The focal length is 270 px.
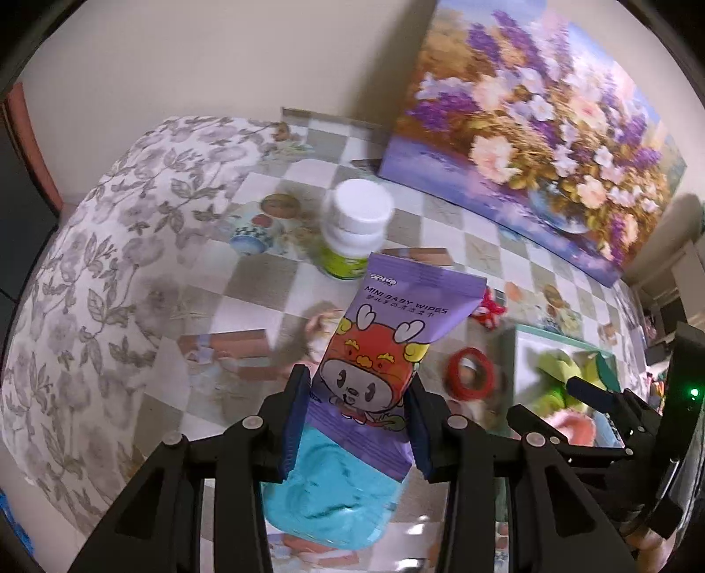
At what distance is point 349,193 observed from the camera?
0.671 ft

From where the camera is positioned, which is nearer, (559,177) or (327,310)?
(327,310)

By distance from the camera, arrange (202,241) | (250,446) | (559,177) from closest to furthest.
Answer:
(250,446) → (202,241) → (559,177)

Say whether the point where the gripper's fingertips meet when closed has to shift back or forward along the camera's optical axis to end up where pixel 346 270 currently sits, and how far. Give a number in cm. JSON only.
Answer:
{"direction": "forward", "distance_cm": 12.3}

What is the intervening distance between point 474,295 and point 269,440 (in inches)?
3.34

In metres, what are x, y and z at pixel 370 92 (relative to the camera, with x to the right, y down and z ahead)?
(0.032, -0.347, 0.347)

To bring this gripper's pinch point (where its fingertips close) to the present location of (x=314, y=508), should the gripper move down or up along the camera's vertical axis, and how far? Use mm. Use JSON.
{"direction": "down", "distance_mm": 84}

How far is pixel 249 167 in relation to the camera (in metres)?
0.337

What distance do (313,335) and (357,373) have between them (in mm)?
143

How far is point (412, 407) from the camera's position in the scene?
0.294 feet

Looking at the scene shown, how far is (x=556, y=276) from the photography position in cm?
37.2

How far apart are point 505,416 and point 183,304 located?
0.362 metres

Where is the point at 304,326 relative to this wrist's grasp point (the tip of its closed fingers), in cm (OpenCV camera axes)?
(-4.5, -1.2, 12.9)

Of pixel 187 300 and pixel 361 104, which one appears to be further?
pixel 361 104

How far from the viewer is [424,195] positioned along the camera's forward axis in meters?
0.374

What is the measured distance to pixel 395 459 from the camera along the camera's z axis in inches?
3.71

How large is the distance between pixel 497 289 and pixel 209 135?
1.713ft

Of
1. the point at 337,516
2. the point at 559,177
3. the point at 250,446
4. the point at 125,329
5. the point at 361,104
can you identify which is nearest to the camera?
the point at 250,446

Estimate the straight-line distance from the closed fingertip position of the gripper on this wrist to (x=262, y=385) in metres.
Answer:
0.132

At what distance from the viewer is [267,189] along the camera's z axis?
1.062 feet

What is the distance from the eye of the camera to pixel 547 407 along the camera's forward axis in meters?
0.240

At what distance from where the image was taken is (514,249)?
369 mm

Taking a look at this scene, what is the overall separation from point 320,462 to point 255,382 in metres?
0.117

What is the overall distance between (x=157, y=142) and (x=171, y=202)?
206 mm

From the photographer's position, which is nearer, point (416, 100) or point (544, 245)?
point (416, 100)

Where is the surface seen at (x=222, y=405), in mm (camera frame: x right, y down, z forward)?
(-116, 92, 212)

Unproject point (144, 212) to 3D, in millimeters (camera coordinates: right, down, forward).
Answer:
(-283, -124, 275)
